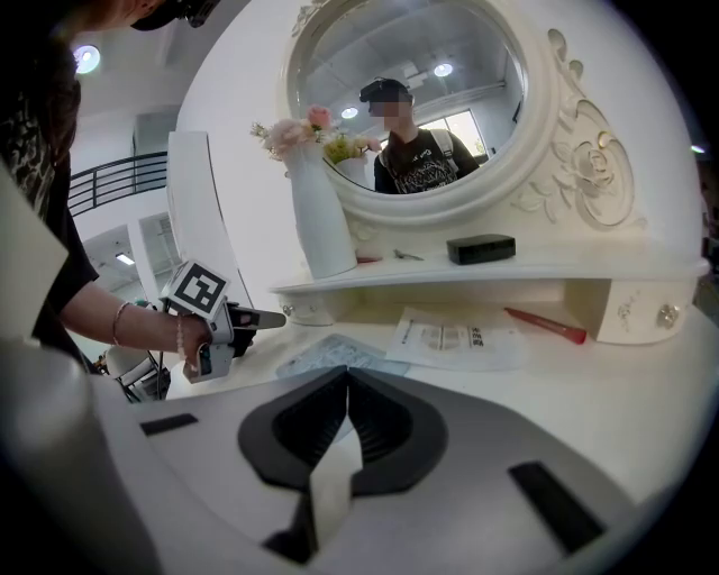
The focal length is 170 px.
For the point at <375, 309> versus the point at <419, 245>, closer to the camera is the point at <419, 245>.
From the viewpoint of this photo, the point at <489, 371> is 12.7cm away.
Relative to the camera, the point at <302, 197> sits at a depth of 26.0cm.
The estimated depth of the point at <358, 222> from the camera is 30.8cm.
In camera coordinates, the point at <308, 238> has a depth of 27.6cm.
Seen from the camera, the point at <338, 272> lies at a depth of 28.6cm.
